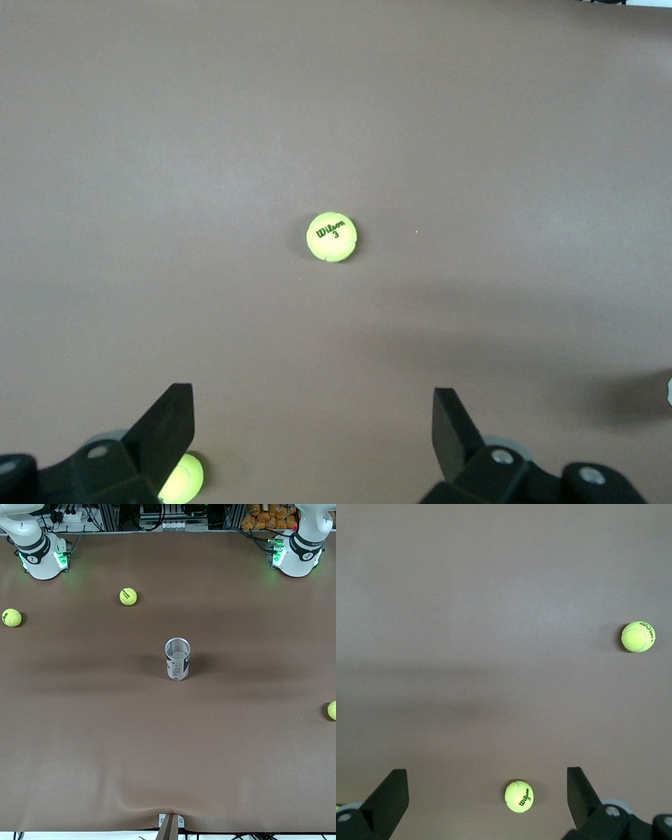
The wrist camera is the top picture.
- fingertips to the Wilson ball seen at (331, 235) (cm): 38.3
